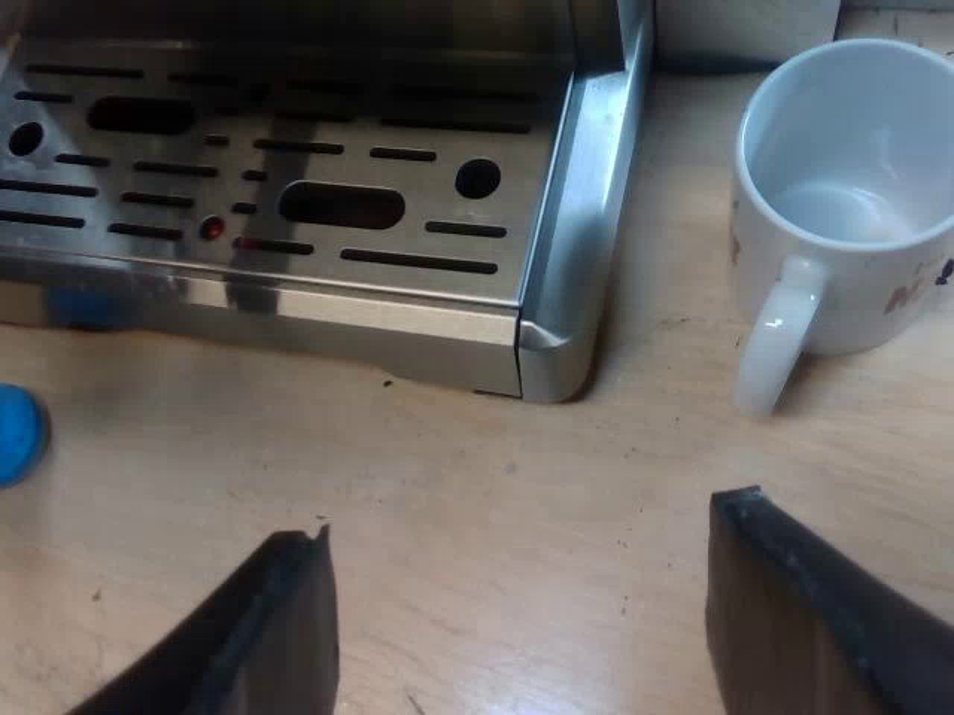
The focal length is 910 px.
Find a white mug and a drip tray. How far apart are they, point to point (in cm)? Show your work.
White mug: pixel (835, 209), depth ~ 39.0 cm
Drip tray: pixel (298, 194), depth ~ 39.1 cm
Difference across the image ~ 22.9 cm
Depth difference = 39.1 - 39.0 = 0.1 cm
Total distance = sqrt(difference across the image**2 + depth difference**2) = sqrt(22.9**2 + 0.1**2) = 22.9 cm
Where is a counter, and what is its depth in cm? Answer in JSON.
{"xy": [447, 492], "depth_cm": 38.8}
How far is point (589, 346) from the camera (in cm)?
36.8
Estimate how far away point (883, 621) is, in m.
0.08
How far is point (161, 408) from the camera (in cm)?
42.9
